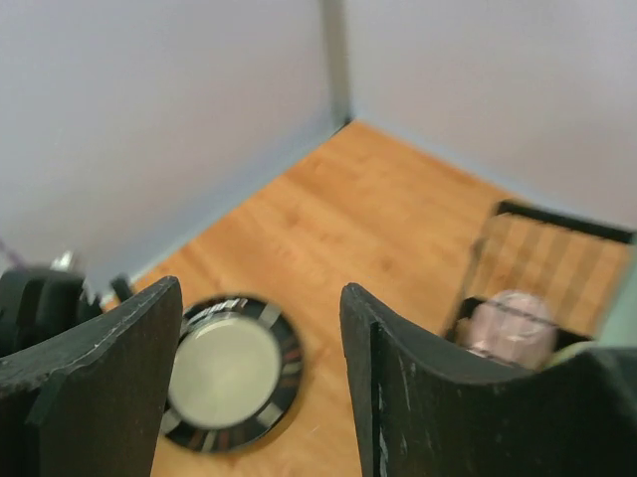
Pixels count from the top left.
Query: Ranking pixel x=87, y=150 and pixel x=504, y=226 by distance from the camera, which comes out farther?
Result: pixel x=504, y=226
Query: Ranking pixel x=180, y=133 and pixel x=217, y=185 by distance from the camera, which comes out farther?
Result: pixel x=217, y=185
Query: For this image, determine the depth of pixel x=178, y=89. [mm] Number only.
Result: 643
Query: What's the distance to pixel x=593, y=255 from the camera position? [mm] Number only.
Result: 636
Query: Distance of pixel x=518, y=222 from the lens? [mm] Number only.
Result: 690
